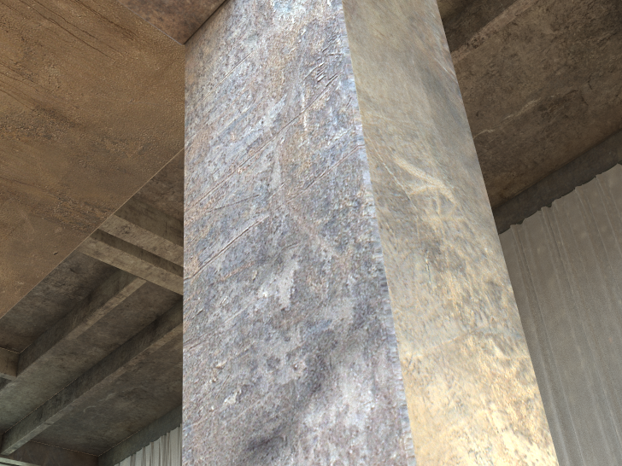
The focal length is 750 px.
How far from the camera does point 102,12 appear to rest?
11.1 ft

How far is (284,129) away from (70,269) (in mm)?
12212

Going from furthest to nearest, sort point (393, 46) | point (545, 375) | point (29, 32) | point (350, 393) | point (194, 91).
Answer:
point (545, 375) → point (29, 32) → point (194, 91) → point (393, 46) → point (350, 393)

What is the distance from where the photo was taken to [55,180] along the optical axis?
412 cm

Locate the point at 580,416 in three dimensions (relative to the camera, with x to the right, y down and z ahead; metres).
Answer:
(3.77, 2.55, 10.06)

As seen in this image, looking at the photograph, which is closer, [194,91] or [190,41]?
[194,91]

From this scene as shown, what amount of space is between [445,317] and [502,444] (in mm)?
316

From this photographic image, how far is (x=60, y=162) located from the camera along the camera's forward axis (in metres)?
4.03

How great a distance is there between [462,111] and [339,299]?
1106 mm

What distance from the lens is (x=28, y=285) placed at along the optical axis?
4804 mm

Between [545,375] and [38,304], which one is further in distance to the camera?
[38,304]

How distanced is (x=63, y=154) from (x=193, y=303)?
2.15m

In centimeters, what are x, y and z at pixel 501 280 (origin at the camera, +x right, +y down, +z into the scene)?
(53, 13, 207)

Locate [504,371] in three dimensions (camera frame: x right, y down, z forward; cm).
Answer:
(48, 34, 180)

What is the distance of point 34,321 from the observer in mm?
14745

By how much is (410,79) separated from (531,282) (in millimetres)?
10009

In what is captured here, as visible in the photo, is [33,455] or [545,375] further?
[33,455]

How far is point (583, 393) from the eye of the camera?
10198 millimetres

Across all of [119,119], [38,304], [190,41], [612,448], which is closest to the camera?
[190,41]

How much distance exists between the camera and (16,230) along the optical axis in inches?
173

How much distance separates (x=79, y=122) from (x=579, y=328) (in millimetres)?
8741

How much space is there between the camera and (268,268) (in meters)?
1.93

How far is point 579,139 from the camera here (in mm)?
12001
